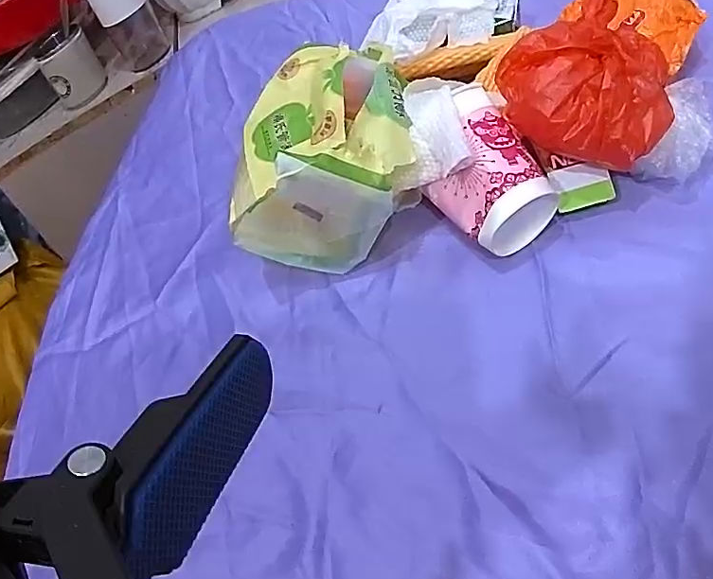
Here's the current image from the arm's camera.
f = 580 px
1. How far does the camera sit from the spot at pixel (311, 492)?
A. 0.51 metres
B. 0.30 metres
B. 0.30 metres
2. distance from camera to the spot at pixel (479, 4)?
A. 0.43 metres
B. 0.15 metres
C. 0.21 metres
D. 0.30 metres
A. 0.43 metres
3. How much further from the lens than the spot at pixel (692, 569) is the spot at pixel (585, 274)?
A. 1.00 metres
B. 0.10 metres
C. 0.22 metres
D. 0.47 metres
B. 0.10 metres
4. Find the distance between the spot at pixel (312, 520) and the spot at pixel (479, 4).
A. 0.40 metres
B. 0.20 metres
A. 0.40 metres
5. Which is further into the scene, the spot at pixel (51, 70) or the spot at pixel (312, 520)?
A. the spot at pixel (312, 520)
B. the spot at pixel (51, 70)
B. the spot at pixel (51, 70)
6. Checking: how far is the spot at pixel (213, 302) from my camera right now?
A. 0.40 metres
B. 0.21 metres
A. 0.40 metres
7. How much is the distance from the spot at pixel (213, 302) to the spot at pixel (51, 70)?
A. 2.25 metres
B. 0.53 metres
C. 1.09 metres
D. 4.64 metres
B. 0.53 metres
